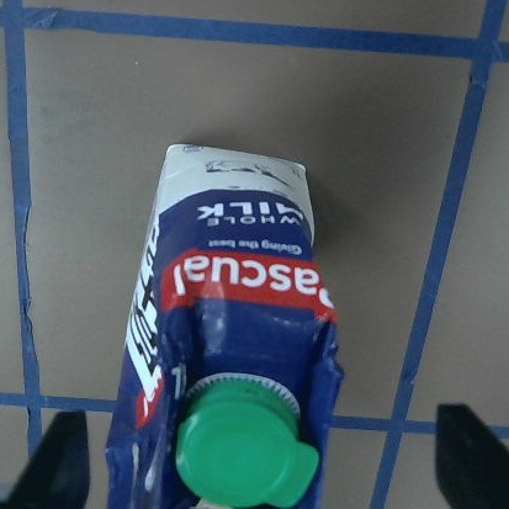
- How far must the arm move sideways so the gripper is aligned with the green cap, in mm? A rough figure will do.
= left by 5
